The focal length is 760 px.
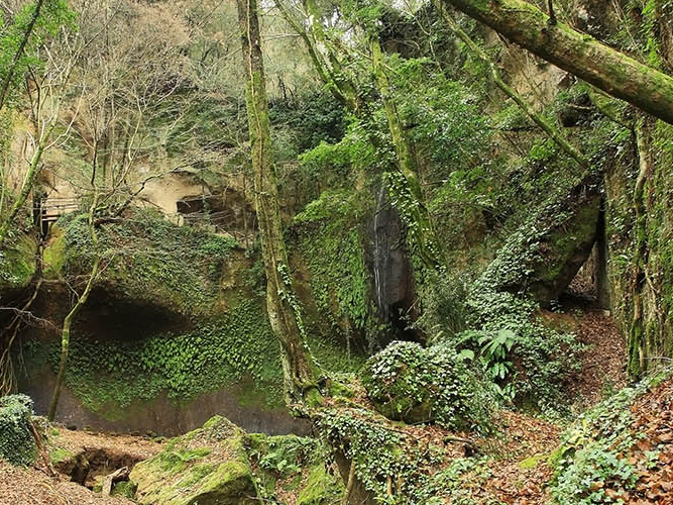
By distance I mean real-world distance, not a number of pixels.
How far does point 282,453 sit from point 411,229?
15.3ft

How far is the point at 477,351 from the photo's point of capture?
1351cm

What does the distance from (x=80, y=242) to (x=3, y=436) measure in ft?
26.4

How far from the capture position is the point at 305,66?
74.4 ft

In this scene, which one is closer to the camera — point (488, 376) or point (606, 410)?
point (606, 410)

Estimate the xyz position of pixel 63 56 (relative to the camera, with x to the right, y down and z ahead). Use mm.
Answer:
(-6091, -4398, 16334)

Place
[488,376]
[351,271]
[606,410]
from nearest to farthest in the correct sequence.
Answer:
1. [606,410]
2. [488,376]
3. [351,271]

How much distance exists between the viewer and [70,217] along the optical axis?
61.3 ft

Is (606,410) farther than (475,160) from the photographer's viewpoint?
No

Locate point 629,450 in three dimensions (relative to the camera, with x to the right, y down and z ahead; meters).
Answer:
(2.18, 1.51, 6.23)

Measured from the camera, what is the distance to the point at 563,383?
13.7 m

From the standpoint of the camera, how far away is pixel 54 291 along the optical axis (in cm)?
1871

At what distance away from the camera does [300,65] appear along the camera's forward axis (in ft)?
74.9

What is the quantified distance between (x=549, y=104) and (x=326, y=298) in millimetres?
7936

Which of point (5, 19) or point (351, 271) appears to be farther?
point (351, 271)

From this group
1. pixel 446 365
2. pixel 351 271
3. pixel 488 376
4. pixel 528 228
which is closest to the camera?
pixel 446 365

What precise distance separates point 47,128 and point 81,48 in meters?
2.58

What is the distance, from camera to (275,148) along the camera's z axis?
70.2 ft

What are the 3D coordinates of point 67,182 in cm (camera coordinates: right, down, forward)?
(-729, -191, 1986)

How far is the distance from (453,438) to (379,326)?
875 cm

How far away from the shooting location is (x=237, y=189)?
71.7 ft

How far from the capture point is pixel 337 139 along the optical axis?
848 inches

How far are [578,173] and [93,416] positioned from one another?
13.3 m
